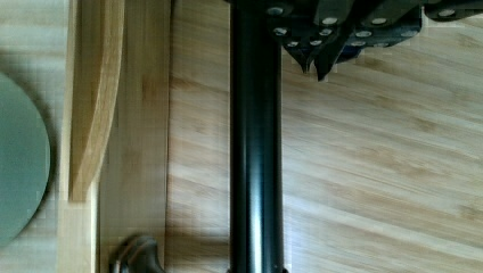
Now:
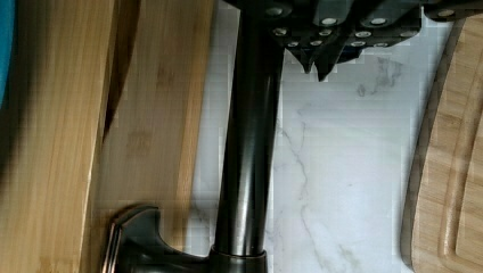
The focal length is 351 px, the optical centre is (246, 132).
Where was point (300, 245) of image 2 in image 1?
out of view
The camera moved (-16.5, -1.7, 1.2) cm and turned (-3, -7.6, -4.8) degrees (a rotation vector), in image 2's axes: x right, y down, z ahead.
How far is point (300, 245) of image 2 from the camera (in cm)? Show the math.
In image 1: out of view, so can't triangulate
Depth by eye ≈ 22.8 cm
